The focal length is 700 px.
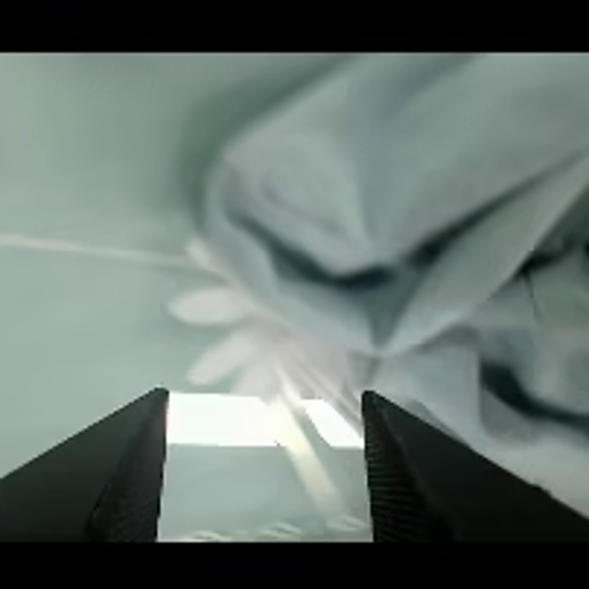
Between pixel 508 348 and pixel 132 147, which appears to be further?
pixel 508 348

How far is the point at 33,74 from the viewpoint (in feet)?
0.622

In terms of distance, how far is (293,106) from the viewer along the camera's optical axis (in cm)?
22.3

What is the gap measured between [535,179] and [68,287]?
0.180 metres

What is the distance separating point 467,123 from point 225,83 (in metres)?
0.094

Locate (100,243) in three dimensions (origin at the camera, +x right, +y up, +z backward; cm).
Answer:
(-6.0, 1.6, -21.7)

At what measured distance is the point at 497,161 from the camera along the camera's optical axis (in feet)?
0.872

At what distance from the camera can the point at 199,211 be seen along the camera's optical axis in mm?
226

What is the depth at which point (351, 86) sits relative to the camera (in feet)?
0.756

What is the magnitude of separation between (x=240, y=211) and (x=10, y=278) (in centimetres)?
7.5

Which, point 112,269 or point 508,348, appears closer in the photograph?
point 112,269

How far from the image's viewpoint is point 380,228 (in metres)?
0.251

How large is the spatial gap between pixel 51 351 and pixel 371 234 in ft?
0.383

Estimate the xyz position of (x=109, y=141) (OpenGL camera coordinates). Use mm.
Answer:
(-54, 45, -204)

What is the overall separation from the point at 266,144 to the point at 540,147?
0.378 feet

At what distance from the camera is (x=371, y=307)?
0.266 meters

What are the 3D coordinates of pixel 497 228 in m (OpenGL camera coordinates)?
(0.078, 0.025, -0.272)

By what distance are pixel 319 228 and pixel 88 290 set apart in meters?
0.080

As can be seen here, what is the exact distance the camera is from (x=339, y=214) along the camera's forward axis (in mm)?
243

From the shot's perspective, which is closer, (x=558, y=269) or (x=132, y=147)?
(x=132, y=147)

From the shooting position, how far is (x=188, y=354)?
0.249 metres
